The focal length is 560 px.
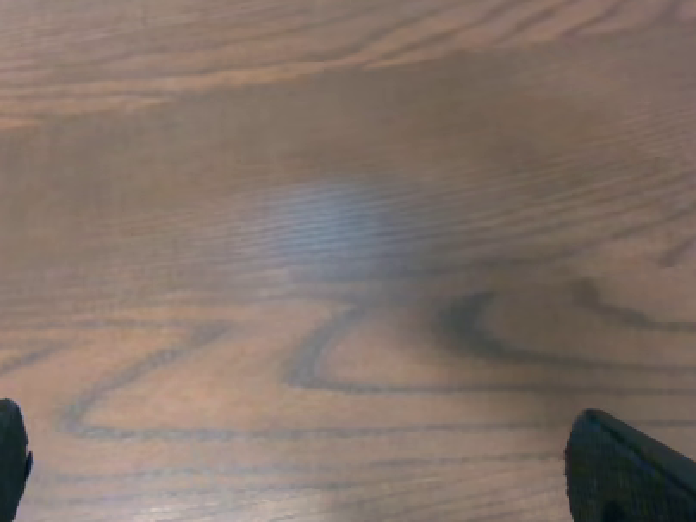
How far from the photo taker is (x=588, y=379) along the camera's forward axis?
0.318 metres

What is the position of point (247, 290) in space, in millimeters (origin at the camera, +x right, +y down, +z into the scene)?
(-63, 18, 344)

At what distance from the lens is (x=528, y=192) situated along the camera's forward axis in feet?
1.191

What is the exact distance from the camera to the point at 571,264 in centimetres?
34.4

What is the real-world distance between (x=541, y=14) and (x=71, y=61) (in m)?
0.363

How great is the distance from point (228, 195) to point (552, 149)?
21.4 centimetres

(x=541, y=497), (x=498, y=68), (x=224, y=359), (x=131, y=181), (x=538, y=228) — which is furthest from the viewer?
(x=498, y=68)

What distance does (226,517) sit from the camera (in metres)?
0.296

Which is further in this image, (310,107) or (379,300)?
(310,107)

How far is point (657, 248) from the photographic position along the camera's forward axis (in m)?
0.346

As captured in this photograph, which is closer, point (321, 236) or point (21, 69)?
point (321, 236)

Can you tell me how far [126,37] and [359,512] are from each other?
0.386m

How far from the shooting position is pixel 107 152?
387 millimetres

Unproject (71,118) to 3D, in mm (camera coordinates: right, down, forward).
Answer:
(-210, -108, 401)

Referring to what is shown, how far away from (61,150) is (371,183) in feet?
0.750

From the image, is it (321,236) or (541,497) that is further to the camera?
(321,236)

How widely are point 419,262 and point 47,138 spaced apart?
287mm

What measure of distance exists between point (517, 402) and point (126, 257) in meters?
0.252

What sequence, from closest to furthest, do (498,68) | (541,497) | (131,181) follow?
1. (541,497)
2. (131,181)
3. (498,68)

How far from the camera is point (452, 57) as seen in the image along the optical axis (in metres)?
0.406

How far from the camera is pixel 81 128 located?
15.59 inches

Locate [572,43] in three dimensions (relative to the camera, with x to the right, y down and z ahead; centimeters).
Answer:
(15.8, -15.4, 40.6)

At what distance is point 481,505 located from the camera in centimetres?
29.6
